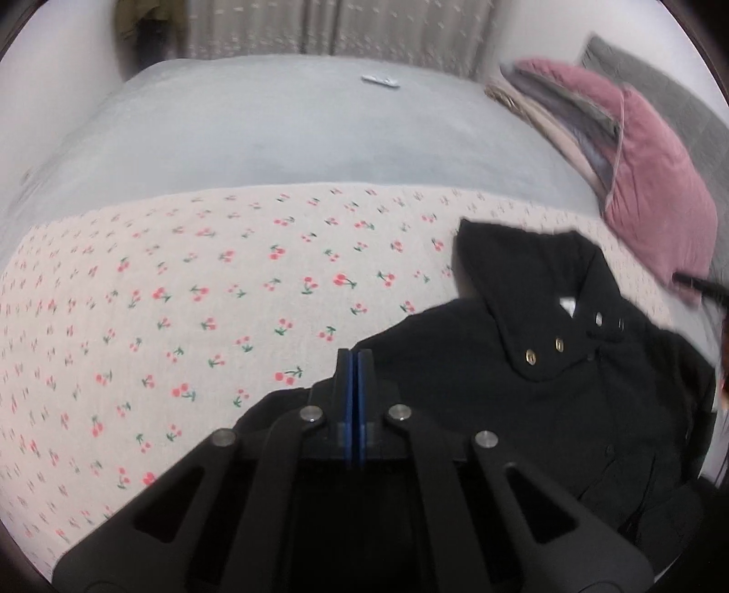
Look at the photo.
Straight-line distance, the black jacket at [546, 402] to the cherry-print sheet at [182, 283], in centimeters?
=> 30.4 cm
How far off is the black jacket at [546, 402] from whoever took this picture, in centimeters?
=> 16.8 cm
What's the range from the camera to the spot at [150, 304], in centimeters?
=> 17.8 cm
